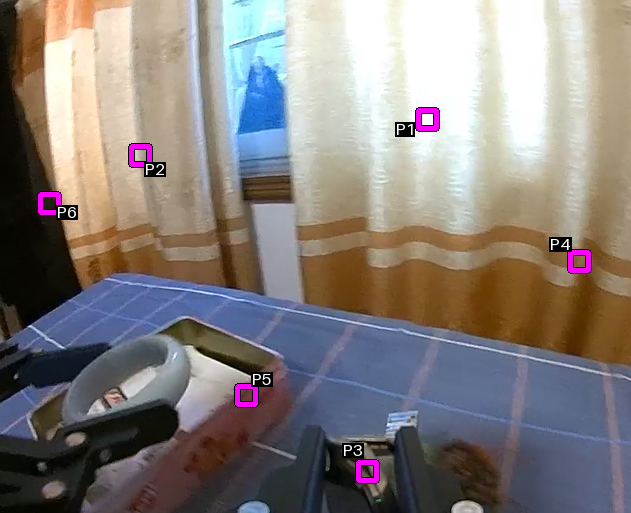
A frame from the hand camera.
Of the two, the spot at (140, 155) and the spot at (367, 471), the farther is the spot at (140, 155).
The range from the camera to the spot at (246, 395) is 27.8 cm.
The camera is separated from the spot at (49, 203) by 105.3 cm.
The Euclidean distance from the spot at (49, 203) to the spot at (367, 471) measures 132.5 cm.
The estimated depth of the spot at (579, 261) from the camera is 56.6 cm.
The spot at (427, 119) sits 62.2 cm from the camera.
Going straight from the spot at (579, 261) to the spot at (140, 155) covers 96.8 cm.
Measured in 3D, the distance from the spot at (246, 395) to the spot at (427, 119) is 54.0 cm.
